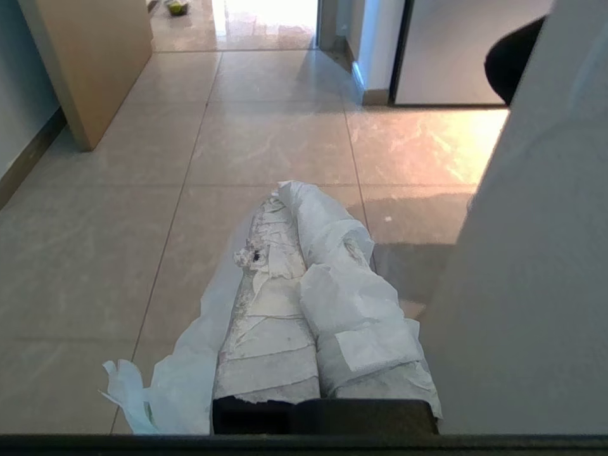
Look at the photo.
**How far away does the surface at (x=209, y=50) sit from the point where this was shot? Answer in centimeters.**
226.0 centimeters, roughly.

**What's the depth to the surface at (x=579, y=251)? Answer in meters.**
I'd say 0.447 meters.

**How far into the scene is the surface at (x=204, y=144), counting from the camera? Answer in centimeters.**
I'd say 157.8 centimeters.

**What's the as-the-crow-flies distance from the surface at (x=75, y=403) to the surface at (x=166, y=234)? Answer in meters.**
I get 0.529 meters.

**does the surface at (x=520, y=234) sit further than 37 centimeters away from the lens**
yep

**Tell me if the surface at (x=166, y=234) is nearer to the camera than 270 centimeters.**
yep

